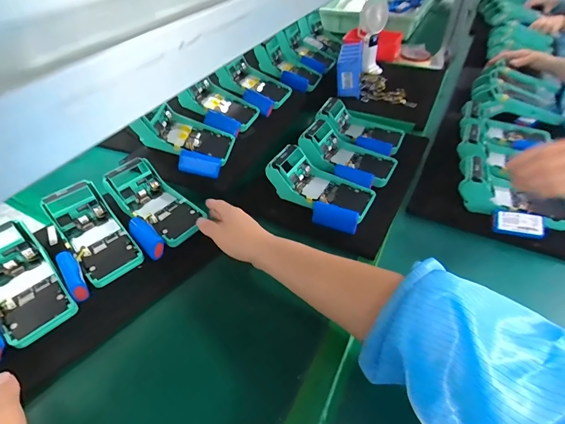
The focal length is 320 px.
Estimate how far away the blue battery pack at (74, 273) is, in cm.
42.4
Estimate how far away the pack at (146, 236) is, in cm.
46.9
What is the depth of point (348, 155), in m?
0.540
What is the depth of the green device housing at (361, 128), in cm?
64.0
